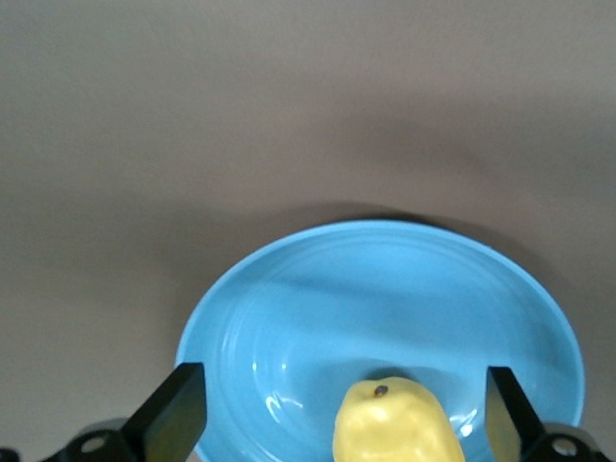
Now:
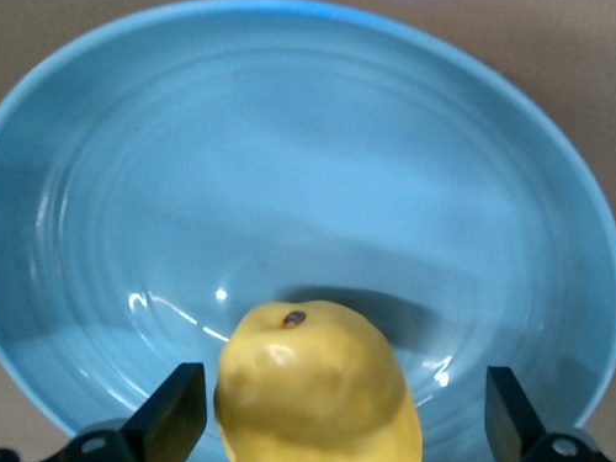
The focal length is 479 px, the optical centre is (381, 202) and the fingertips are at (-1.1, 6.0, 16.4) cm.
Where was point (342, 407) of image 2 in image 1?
[419, 443]
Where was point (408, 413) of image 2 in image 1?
[456, 445]
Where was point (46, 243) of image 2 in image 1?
[218, 370]
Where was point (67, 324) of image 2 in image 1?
[228, 422]
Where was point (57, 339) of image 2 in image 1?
[223, 433]
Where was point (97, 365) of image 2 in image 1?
[249, 446]
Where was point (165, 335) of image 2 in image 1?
[291, 420]
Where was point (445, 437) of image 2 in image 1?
out of view
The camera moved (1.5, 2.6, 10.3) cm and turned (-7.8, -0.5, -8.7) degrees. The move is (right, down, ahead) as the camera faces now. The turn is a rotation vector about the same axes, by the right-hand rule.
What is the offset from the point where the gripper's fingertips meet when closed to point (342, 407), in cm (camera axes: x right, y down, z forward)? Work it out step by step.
In image 1: (419, 443)
Lens distortion: small
Corrected for the turn = (419, 443) rotated by (7.8, 0.5, 8.7) degrees = (391, 369)
Parallax in x = 391 - 342 = 49 px
Pixels from centre = 391 - 381 = 10 px
Depth = (focal length × move right - pixels from centre × move ahead) / parallax = (479 × 1.5 - 10 × 10.3) / 49 = (718.5 - 103) / 49 = 615.5 / 49 = 12.6 cm
Right of the camera = (x - centre x) × depth / focal length = (342 - 381) × 12.6 / 479 = -1.0 cm
Down from the camera = (y - centre y) × depth / focal length = (407 - 202) × 12.6 / 479 = 5.4 cm
From the fingertips = (right, down, depth) - fingertips = (-1.0, 5.4, 12.6) - (-1.1, 6.0, 16.4) = (0.1, -0.6, -3.8) cm
Is that point where the fingertips would close? maybe
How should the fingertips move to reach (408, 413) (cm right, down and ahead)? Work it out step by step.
In image 1: (456, 445)
Lens distortion: small
Corrected for the turn = (456, 445) rotated by (7.8, 0.5, 8.7) degrees = (425, 376)
Parallax in y = 376 - 413 = -37 px
Pixels from centre = 376 - 202 = 174 px
Depth = (focal length × move down - pixels from centre × move ahead) / parallax = (479 × 2.6 - 174 × 10.3) / (-37) = (1245.4 - 1792.2) / (-37) = -546.8 / (-37) = 14.8 cm
Right of the camera = (x - centre x) × depth / focal length = (408 - 381) × 14.8 / 479 = 0.8 cm
Down from the camera = (y - centre y) × depth / focal length = (413 - 202) × 14.8 / 479 = 6.5 cm
From the fingertips = (right, down, depth) - fingertips = (0.8, 6.5, 14.8) - (-1.1, 6.0, 16.4) = (1.9, 0.5, -1.6) cm
Is that point where the fingertips would close? yes
